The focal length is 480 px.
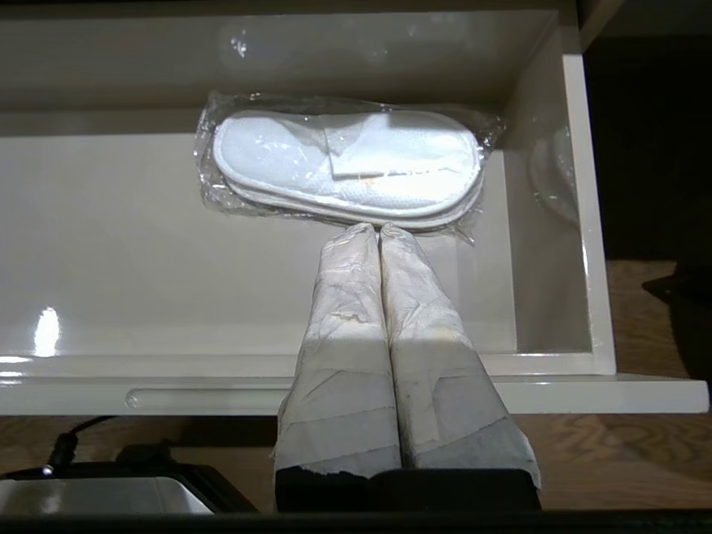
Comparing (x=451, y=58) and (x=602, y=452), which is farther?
(x=602, y=452)

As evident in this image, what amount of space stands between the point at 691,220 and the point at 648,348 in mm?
268

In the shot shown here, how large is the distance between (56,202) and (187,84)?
0.638ft

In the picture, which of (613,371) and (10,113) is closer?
(613,371)

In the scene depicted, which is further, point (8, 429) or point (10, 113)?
point (8, 429)

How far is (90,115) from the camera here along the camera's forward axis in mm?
518

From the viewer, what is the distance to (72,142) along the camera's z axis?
1.679 ft

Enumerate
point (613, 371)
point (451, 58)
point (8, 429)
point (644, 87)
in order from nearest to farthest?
point (613, 371)
point (451, 58)
point (8, 429)
point (644, 87)

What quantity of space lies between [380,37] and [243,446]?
699 millimetres

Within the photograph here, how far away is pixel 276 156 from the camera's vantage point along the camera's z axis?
48.5 cm

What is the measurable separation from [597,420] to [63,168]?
35.70 inches

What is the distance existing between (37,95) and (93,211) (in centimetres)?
13.3

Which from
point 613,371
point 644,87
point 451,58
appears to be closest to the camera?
point 613,371

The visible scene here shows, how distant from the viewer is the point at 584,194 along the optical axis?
1.192 feet

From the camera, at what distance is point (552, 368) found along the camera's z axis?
346mm

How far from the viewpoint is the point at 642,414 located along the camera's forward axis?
86.2 centimetres

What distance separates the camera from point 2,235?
491 mm

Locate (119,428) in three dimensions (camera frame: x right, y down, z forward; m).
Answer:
(-0.425, 0.289, 0.830)

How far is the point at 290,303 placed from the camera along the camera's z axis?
48.8 centimetres

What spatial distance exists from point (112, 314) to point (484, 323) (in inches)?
15.05

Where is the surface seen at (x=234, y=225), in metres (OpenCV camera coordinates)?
(-0.130, -0.045, 0.502)

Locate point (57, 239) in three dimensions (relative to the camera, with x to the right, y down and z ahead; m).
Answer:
(-0.319, -0.029, 0.493)

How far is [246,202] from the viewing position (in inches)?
19.77
